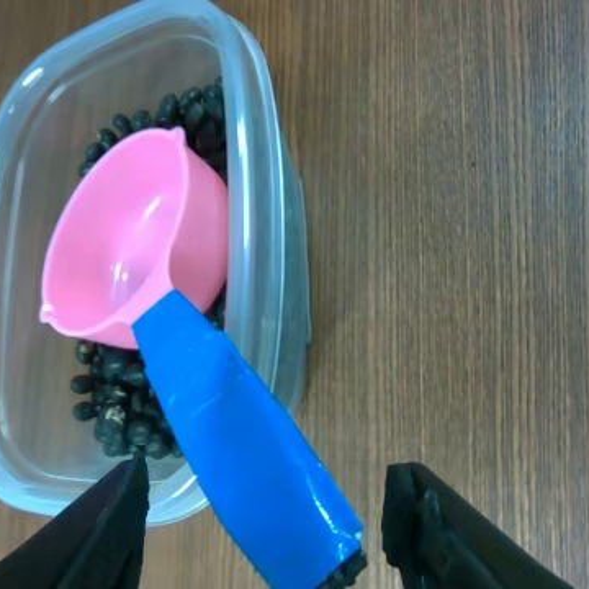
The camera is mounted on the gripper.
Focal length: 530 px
The sideways correction needed to align the end effector with the pink plastic scoop is 4.9cm to the left.
To line the gripper up with the bowl at pixel (x=157, y=49), it needs to move 4.0cm to the left.
The up/down offset of the bowl at pixel (x=157, y=49) from the tool axis, in the gripper frame, is 7.2cm up.
The axial distance from the jaws to the pink plastic scoop is 11.1cm.
The forward offset of the bowl at pixel (x=157, y=49) from the gripper's fingertips along the tool axis is 12.6cm.
Getting the fingertips onto the blue handle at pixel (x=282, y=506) requires moving 0.2cm to the right, 0.5cm down and 0.0cm forward.
